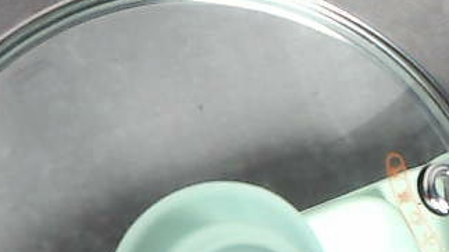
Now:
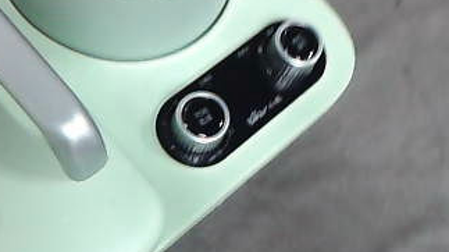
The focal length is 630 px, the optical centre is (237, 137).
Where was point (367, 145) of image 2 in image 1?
out of view
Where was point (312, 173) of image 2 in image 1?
out of view
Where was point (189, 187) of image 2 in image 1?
out of view
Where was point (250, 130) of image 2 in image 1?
out of view
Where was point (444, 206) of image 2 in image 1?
out of view
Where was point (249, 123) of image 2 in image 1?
out of view
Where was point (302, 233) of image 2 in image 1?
out of view
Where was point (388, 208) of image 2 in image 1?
out of view
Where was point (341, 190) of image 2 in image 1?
out of view
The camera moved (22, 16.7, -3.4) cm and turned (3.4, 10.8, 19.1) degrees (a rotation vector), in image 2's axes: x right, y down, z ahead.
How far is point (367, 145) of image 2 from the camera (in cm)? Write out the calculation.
Same point in image 1: out of view, so can't triangulate
Estimated depth ≈ 47.9 cm
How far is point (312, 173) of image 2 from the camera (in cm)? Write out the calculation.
Same point in image 1: out of view, so can't triangulate
Estimated depth ≈ 46.0 cm
